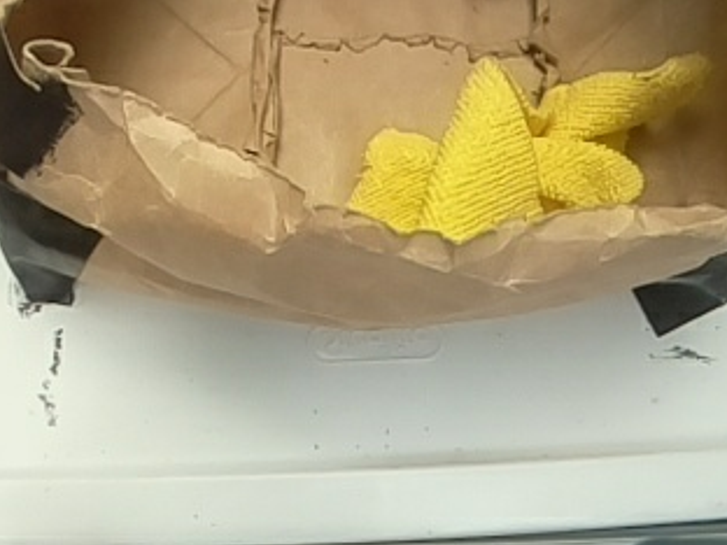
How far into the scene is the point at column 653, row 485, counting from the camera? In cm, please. 28.0
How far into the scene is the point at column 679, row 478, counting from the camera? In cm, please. 28.1
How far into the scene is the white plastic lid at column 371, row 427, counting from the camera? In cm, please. 27.8
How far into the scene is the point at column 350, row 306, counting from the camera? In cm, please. 19.0
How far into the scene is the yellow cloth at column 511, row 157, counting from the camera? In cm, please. 22.3
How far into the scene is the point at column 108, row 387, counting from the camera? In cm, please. 27.4
